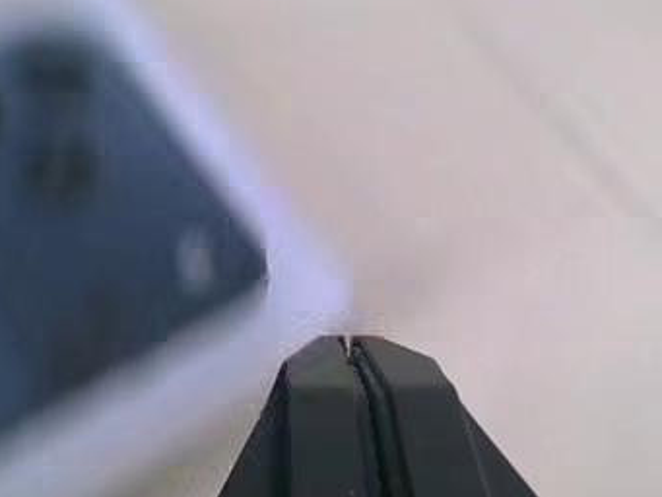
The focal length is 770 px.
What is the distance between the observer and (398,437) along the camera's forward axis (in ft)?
0.23

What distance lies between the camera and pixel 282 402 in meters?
0.07

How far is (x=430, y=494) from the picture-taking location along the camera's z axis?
0.06 metres

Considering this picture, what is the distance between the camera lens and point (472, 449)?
0.07 meters

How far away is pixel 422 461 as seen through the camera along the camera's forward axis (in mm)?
67

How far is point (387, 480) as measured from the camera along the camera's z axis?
6.7 centimetres

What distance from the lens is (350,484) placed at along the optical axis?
6.5 cm

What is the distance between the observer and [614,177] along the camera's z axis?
254 millimetres
